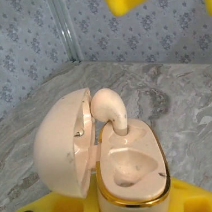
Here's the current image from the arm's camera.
**Question:** Quick sanity check: the charging case seen at (x=131, y=168) more than 0.06 m out from the camera? Yes or no?
**Answer:** Yes.

**Question:** Estimate, in the real 3D scene, the distance from the charging case seen at (x=131, y=168) to point (x=183, y=191).
**Answer:** Around 0.022 m.

**Question:** Quick one: depth of point (x=183, y=191)?
**Answer:** Around 0.076 m.

**Question:** Give the depth of point (x=189, y=24) relative to the camera.
**Answer:** Around 0.602 m.

